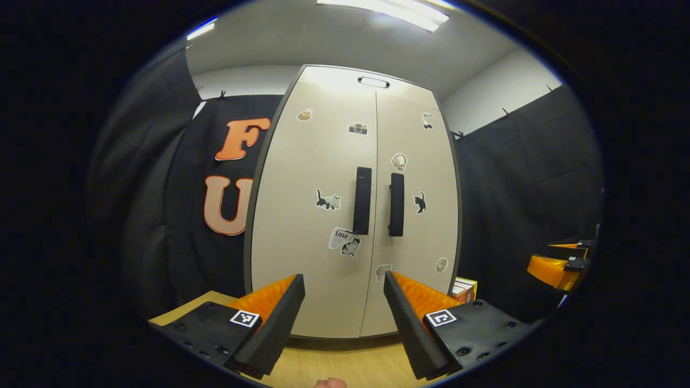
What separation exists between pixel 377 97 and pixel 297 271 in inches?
22.31

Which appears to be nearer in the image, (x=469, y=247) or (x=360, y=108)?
(x=360, y=108)

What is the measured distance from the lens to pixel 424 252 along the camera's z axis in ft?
1.167

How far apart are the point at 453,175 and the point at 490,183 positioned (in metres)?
0.711

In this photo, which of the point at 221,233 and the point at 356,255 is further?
the point at 221,233

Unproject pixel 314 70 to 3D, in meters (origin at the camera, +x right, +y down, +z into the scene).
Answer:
(-0.108, -0.524, 0.458)

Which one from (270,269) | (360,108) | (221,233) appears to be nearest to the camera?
(270,269)

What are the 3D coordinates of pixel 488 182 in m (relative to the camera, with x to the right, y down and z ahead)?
(0.898, -0.101, 0.792)

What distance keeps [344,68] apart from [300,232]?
65.3cm

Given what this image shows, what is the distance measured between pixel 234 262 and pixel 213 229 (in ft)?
0.670

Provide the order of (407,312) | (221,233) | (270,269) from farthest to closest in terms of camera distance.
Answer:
(221,233) → (270,269) → (407,312)

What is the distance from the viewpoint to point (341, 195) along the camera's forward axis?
35.5 cm

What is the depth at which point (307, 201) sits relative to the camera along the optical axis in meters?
0.341

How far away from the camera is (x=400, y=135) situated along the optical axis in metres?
0.410

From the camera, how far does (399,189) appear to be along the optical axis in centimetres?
35.6

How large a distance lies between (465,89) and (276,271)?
2255 millimetres

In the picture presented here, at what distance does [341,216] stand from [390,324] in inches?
13.86

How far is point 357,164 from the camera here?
0.374 meters

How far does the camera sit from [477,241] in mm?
796

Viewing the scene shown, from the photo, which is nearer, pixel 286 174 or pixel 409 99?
pixel 286 174

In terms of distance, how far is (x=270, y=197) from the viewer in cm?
33.0

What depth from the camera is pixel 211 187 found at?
677 millimetres

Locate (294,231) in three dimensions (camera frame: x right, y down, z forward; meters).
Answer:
(-0.099, 0.078, 0.326)
